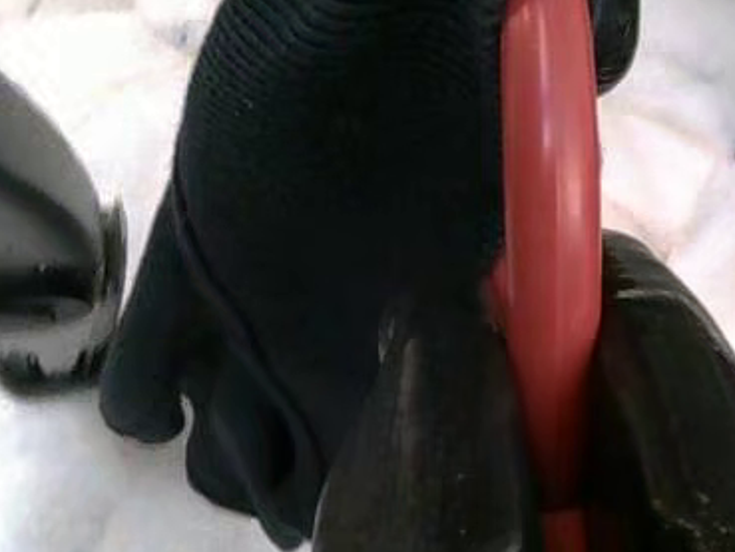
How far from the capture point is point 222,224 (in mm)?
120

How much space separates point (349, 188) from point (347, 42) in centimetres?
2.2

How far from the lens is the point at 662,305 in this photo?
72mm

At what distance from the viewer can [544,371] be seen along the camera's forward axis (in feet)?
0.228

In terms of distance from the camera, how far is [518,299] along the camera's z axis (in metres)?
0.070

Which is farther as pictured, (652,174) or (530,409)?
(652,174)

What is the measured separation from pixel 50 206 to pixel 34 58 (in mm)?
559

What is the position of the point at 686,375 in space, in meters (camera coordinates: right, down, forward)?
(0.026, 0.008, 0.063)

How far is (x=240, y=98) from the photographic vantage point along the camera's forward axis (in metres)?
0.100

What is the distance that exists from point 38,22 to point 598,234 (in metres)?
0.942

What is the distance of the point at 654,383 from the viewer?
0.063m

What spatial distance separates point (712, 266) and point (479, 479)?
0.949 metres

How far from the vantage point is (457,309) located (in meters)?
0.077

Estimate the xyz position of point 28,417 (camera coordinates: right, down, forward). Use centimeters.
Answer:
(-30.5, 12.9, 75.0)

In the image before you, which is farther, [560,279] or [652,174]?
[652,174]

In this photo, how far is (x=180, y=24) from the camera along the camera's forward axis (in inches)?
36.15

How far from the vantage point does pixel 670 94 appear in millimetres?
980

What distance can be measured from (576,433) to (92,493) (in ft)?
2.433

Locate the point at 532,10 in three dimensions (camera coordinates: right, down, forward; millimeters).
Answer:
(14, -22, 67)
